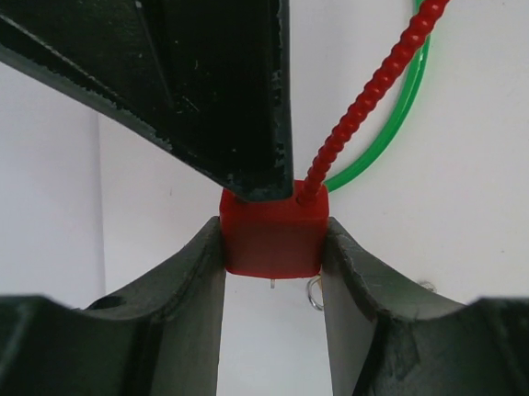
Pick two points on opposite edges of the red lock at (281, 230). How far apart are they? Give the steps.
Actual span ≈ 3.2 cm
Opposite edges: (223, 235), (327, 227)
Span in pixels = sqrt((327 - 223)^2 + (235 - 227)^2) = 104 px
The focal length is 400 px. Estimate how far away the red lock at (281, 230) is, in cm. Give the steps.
Distance = focal length * actual span / span in pixels = 400 * 3.2 / 104 = 12.3 cm
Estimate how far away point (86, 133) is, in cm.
61.1
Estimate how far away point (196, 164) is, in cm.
9.1
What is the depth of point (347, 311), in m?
0.085
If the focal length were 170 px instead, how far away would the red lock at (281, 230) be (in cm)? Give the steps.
Distance = focal length * actual span / span in pixels = 170 * 3.2 / 104 = 5.2 cm
